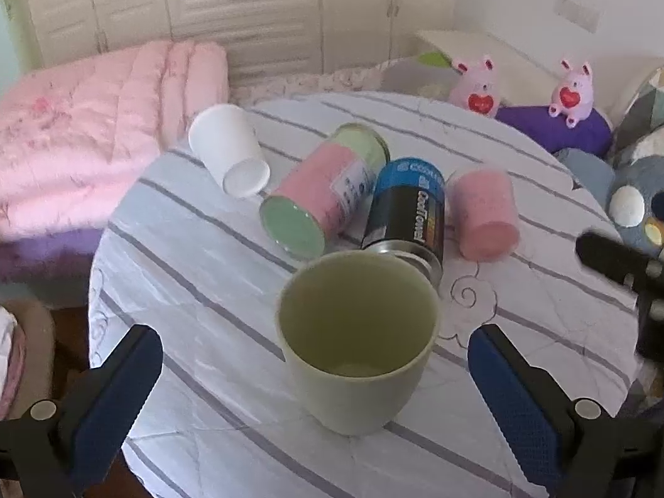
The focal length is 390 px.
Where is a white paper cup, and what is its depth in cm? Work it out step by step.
Position in the image: (221, 135)
Edges: (203, 164), (256, 140)
Apparent span = √((256 − 203)² + (164 − 140)²) = 58 px
Real span ≈ 5.9 cm
Depth = focal length × real span / apparent span = 390 × 5.9 / 58 = 39.7 cm
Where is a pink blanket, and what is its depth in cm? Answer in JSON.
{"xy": [50, 164], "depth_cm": 76.0}
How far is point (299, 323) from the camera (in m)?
0.201
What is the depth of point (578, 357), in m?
0.238
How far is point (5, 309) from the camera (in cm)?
54.9
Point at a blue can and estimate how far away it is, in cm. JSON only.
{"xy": [406, 223], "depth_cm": 27.3}
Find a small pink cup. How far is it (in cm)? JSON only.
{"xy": [483, 203], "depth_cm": 30.0}
